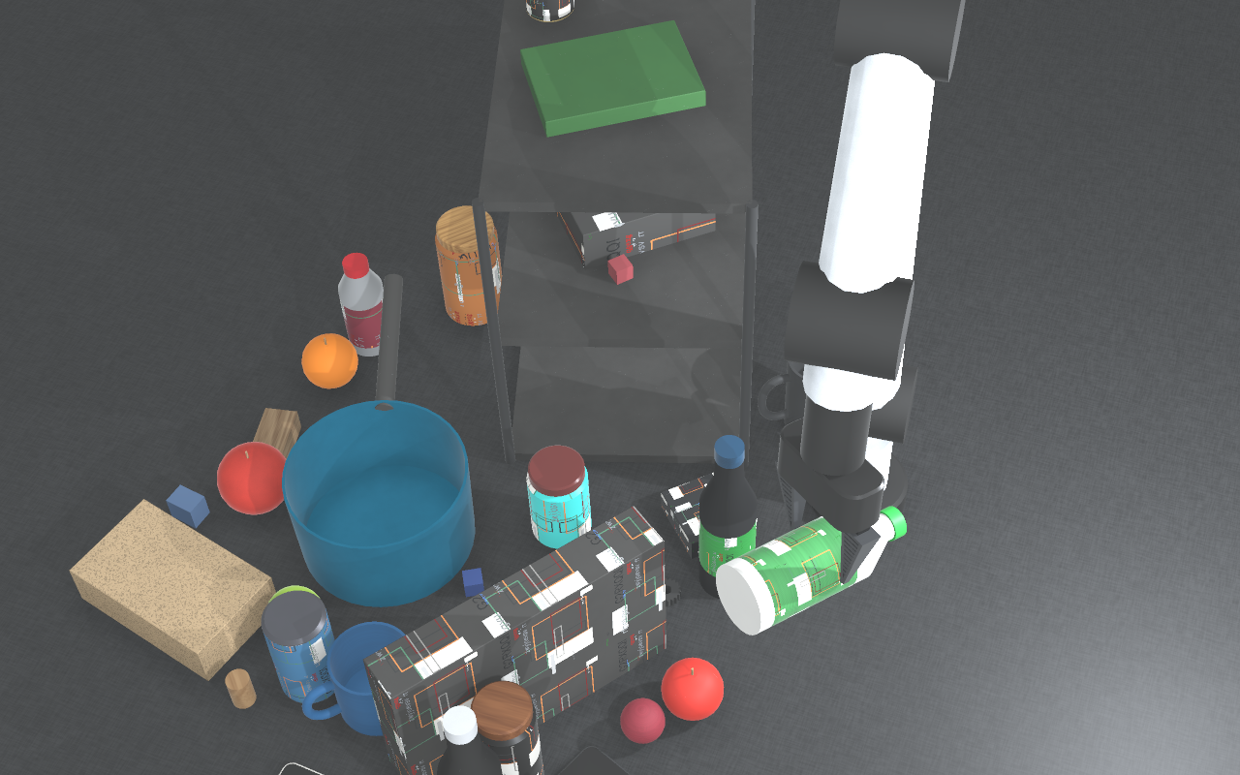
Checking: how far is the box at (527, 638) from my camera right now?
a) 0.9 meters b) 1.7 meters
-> b) 1.7 meters
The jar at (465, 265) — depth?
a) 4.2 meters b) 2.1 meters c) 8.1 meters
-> b) 2.1 meters
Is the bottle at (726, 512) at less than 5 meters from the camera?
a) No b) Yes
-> b) Yes
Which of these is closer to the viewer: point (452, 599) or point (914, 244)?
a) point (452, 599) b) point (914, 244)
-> b) point (914, 244)
